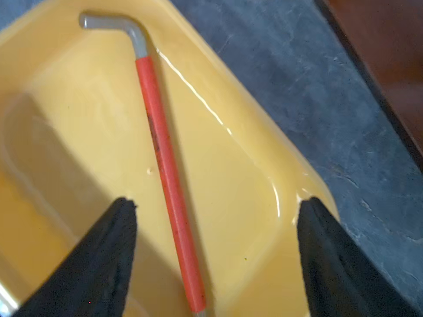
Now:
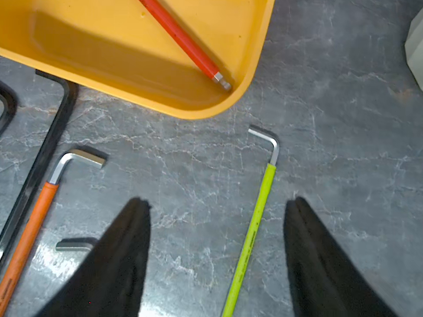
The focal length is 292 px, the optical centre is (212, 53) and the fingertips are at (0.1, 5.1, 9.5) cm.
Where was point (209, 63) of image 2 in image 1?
[199, 289]
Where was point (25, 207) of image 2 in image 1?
out of view
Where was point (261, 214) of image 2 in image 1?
out of view
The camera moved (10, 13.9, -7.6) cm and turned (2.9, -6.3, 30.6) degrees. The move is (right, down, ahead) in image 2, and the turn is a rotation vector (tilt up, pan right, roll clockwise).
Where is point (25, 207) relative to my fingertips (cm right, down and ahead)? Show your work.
In image 1: out of view, so can't triangulate
Depth ≈ 25.3 cm
Right of the camera ≈ -16.3 cm
Down from the camera ≈ 12.5 cm
Offset = (right, down, depth) - fingertips = (-16.3, 12.5, 25.3) - (0.1, 5.1, 9.5) = (-16.4, 7.4, 15.8) cm
Between the fingers? no
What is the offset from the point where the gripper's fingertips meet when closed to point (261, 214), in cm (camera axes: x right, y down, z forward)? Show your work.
In image 1: out of view, so can't triangulate
Depth ≈ 24.9 cm
Right of the camera ≈ 4.2 cm
Down from the camera ≈ 12.9 cm
Offset = (right, down, depth) - fingertips = (4.2, 12.9, 24.9) - (0.1, 5.1, 9.5) = (4.1, 7.8, 15.4) cm
Between the fingers? no
